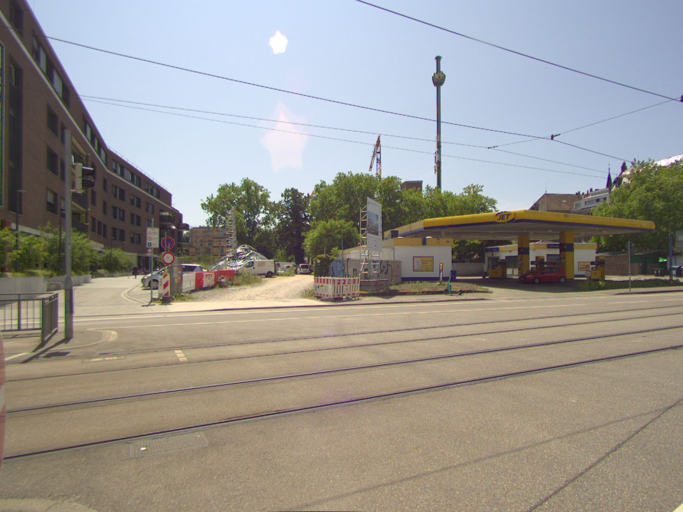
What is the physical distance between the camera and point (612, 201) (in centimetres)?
6969

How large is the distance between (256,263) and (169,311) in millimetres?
32198

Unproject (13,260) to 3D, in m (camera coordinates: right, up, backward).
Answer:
(-15.56, -0.21, -19.06)

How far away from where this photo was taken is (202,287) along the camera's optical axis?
25.9 metres

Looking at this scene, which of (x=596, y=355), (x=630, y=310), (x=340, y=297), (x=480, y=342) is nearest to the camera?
(x=596, y=355)

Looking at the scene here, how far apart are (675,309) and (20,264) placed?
92.1ft

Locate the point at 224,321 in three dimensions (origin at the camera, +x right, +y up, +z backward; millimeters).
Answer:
(-3263, -1743, -11532)

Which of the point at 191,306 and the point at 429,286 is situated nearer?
the point at 191,306

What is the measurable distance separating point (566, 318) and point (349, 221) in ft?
177

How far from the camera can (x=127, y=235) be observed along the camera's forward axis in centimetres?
6357

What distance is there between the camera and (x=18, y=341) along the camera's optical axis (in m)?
8.29

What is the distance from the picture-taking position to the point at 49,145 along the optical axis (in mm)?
30189

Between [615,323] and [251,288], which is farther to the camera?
[251,288]

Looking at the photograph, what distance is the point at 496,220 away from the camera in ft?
116

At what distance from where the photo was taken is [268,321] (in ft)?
37.6

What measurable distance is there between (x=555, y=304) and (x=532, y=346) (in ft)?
30.7

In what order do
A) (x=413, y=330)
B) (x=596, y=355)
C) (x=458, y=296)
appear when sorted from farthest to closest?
1. (x=458, y=296)
2. (x=413, y=330)
3. (x=596, y=355)

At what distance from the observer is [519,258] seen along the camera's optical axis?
160 feet

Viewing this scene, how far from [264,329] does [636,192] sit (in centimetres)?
7815

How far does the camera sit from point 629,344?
8521 mm

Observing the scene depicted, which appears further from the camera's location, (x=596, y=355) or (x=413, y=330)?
(x=413, y=330)

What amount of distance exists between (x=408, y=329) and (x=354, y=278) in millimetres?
11427

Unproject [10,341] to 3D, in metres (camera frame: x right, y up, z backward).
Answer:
(-6.78, -1.69, -8.23)
